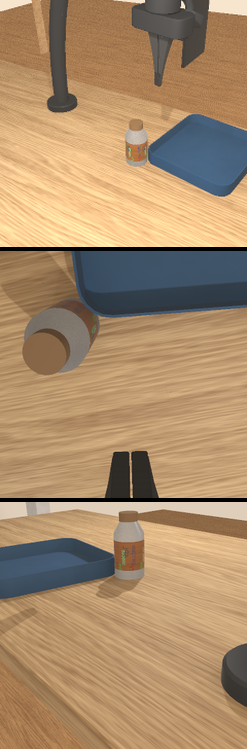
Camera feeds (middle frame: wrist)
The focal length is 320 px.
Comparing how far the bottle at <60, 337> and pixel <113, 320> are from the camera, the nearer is the bottle at <60, 337>.
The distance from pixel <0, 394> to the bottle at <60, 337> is 6.4 inches.
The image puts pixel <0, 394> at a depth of 13.6 inches.
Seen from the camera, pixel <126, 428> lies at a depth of 13.8 inches.
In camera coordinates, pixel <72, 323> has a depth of 9.3 inches.
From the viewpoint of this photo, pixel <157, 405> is 13.3 inches away.
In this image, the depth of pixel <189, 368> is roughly 12.7 inches.
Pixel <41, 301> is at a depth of 12.1 inches.
